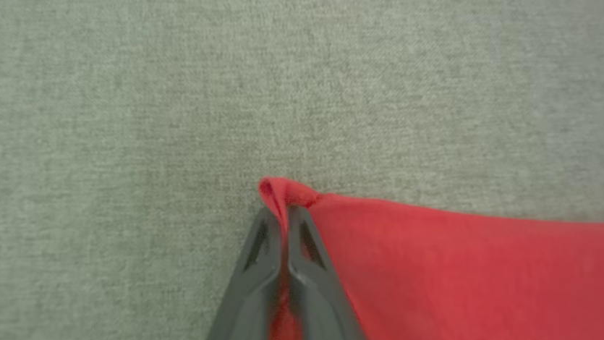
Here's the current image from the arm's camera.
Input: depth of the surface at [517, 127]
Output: 0.114 m
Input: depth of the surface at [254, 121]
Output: 0.102 m
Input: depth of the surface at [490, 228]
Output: 0.101 m
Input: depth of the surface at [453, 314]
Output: 0.091 m
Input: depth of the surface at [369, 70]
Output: 0.114 m
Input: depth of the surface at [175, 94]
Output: 0.101 m
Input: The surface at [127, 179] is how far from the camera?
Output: 0.090 m
